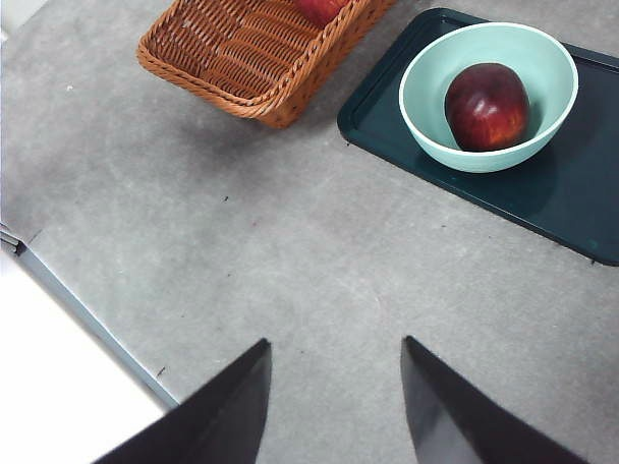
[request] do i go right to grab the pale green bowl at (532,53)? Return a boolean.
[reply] true
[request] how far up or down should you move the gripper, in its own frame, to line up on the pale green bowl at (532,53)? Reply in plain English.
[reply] For the arm to point straight at the pale green bowl at (532,53), its up/down shift in gripper coordinates is 0.079 m up.
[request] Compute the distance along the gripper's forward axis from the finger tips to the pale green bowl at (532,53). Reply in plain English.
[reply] In the gripper's forward direction, the gap from the tips to the pale green bowl at (532,53) measures 0.262 m.
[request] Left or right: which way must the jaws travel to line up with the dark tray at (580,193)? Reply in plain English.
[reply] Aligning the TCP with the dark tray at (580,193) requires a shift to the right.
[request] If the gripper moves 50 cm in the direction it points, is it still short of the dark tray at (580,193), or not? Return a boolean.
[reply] false
